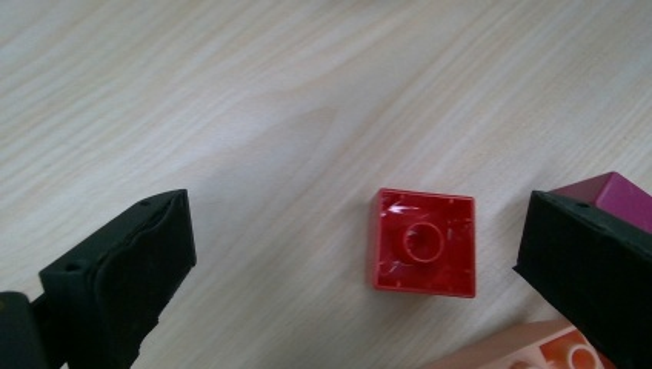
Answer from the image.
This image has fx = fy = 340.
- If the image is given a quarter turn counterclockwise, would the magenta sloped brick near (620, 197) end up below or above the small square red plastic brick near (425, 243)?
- Above.
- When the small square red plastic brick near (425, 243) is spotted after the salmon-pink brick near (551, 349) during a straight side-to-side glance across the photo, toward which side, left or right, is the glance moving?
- Left.
